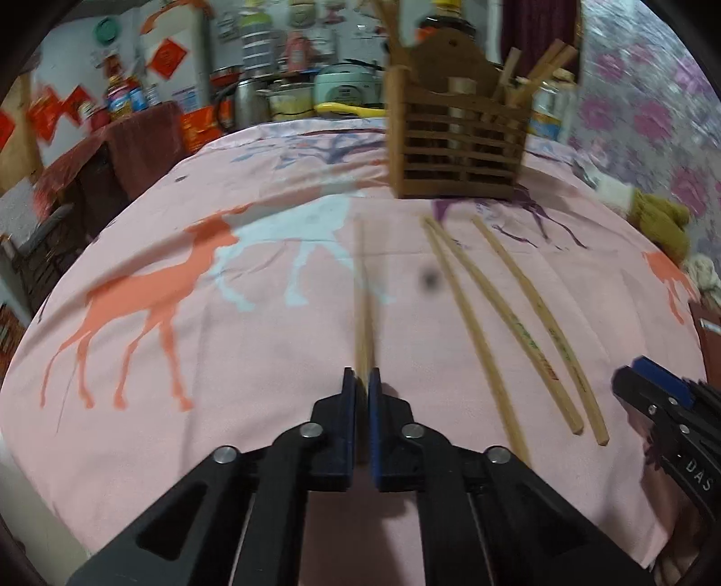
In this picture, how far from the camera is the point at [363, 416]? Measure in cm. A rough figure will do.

Roughly 12 centimeters

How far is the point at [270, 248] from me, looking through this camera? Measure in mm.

Roughly 206 millimeters

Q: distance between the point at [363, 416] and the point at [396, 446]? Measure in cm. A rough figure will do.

Roughly 4 centimeters

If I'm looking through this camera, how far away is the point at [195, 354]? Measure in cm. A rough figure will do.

Roughly 14 centimeters

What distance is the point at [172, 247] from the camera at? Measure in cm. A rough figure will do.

Roughly 21 centimeters

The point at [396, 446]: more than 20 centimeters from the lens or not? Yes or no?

No

